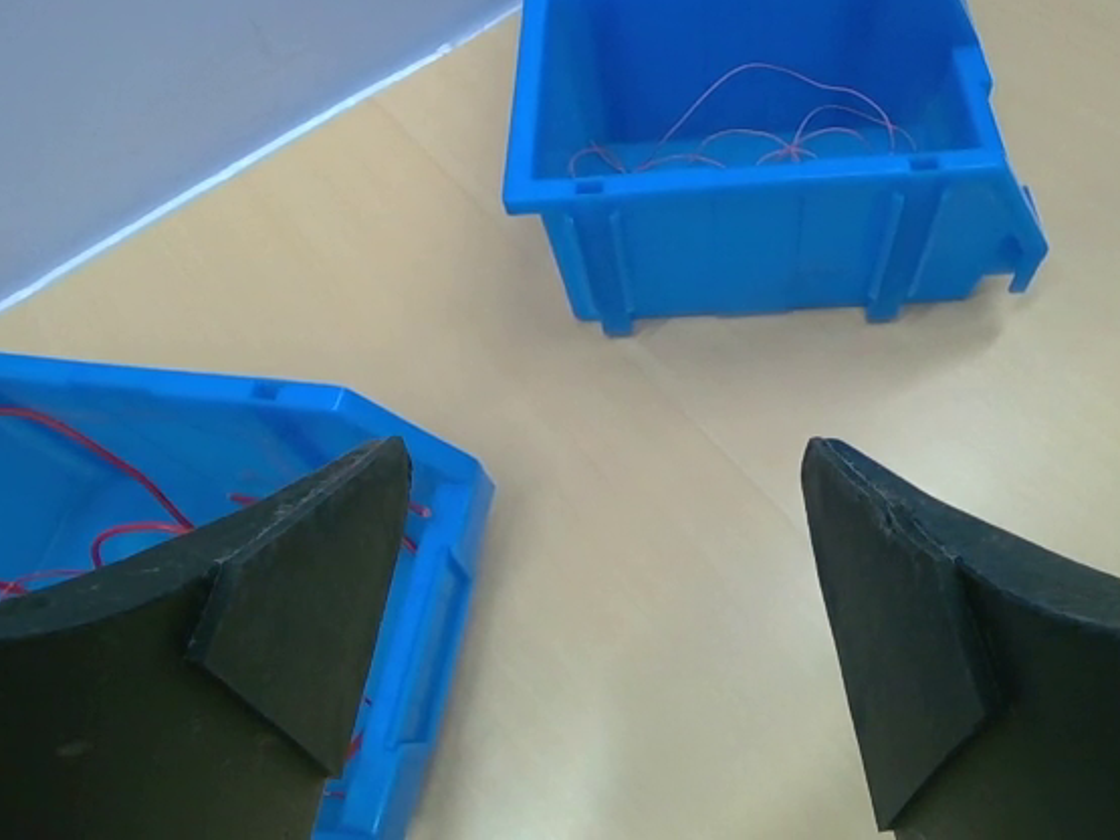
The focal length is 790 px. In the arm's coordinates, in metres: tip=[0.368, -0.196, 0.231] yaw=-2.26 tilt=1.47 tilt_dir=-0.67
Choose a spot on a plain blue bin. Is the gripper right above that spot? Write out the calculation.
Plain blue bin: pixel (218, 441)
Where the gripper would land: (682, 686)
Offset right in the picture ≈ -0.184 m
Offset up in the picture ≈ 0.084 m
Picture right, in the arm's axes = (cos(yaw), sin(yaw)) = (cos(-2.26), sin(-2.26)) = (-0.636, -0.772)
Picture up, in the arm's axes = (-sin(yaw), cos(yaw)) = (0.772, -0.636)
Move = offset right · picture right + offset up · picture up = -0.184 · (-0.636, -0.772) + 0.084 · (0.772, -0.636) = (0.182, 0.089) m
Goal = tip + move = (0.368, -0.196) + (0.182, 0.089) = (0.550, -0.107) m
Distance to move = √(0.182² + 0.089²) = 0.203 m
Lined up (within 0.02 m)? 0.203 ≥ 0.02, so no
